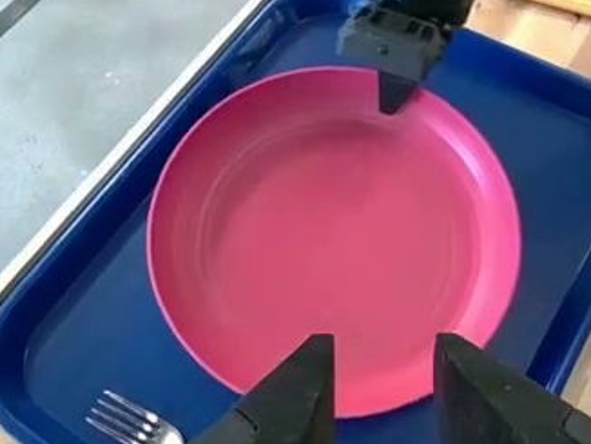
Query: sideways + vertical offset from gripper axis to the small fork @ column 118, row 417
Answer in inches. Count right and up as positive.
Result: -6, -7
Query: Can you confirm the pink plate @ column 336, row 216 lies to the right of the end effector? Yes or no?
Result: No
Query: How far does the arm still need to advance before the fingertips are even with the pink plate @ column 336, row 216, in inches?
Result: 13
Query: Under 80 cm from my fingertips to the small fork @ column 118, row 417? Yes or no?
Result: Yes
